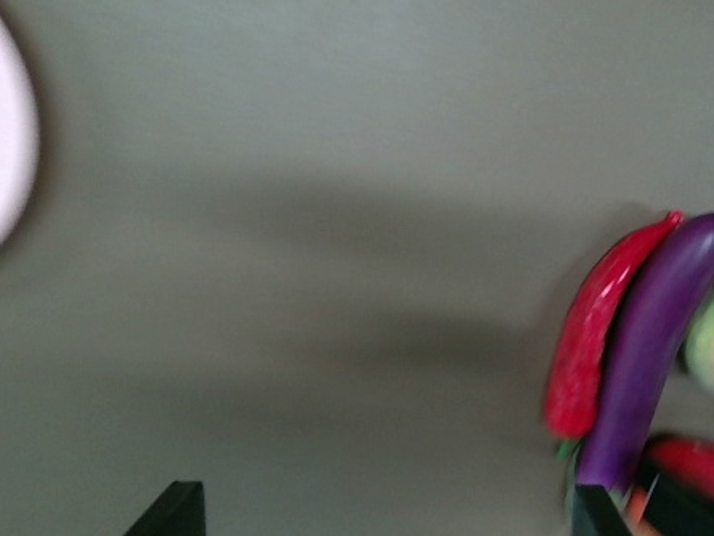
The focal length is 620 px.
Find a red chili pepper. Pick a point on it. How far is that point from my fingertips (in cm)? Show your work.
Where the fingertips would meet: at (391, 497), depth ≈ 16.4 cm
Red chili pepper: at (573, 387), depth ≈ 38.8 cm
Ahead = object depth − fingertip depth = 38.8 − 16.4 = 22.4 cm
Right of the fingertips ≈ 10.0 cm
Down from the fingertips ≈ 1.6 cm
Total distance = √(ahead² + right² + down²) = √(22.4² + 10.0² + 1.6²) = 24.6 cm
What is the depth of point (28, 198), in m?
0.34
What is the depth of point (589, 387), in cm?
38.7
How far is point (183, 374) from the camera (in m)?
0.37
